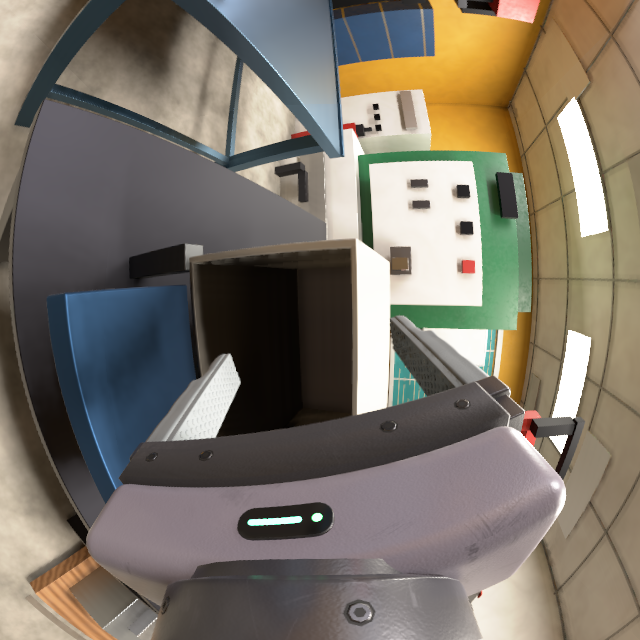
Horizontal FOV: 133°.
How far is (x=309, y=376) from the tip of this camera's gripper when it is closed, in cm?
36.9

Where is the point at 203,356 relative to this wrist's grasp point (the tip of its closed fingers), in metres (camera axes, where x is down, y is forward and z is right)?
(0.019, 0.101, -0.124)

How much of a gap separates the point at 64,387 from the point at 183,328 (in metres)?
0.154

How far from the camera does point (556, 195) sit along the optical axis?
8.224ft

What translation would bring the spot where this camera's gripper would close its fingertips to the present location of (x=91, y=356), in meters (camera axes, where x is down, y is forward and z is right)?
(-0.001, -0.068, -0.123)

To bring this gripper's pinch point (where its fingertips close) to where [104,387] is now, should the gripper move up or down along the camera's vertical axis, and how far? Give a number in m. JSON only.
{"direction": "down", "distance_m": 0.018}

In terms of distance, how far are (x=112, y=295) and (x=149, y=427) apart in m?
0.102

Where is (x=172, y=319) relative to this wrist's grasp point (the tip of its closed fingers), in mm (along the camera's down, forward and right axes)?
(-22, 44, -130)

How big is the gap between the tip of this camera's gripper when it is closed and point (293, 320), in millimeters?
329

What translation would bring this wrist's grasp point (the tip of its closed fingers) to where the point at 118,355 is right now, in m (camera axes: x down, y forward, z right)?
(0.001, -0.041, -0.124)

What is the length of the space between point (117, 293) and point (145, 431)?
10.1 centimetres

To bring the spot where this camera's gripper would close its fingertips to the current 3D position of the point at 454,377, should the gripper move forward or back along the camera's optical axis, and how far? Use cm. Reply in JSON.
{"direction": "back", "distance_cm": 9.0}

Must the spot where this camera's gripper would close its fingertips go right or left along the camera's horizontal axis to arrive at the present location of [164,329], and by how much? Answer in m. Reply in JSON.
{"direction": "left", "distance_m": 0.129}

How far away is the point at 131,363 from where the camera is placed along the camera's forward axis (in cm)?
15.8

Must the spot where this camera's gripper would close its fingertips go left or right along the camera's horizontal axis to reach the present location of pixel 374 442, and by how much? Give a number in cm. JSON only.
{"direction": "right", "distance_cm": 1.9}

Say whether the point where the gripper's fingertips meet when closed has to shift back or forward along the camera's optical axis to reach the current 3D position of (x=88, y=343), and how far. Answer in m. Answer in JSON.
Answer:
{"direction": "back", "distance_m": 0.070}

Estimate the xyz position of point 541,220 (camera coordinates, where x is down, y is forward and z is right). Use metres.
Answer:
(-1.558, 3.120, 3.469)

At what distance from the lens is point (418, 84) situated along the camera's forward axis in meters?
3.228

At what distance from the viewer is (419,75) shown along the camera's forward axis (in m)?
2.980

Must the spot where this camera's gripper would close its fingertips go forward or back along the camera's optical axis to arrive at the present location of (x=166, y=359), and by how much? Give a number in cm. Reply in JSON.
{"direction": "forward", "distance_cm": 2.8}
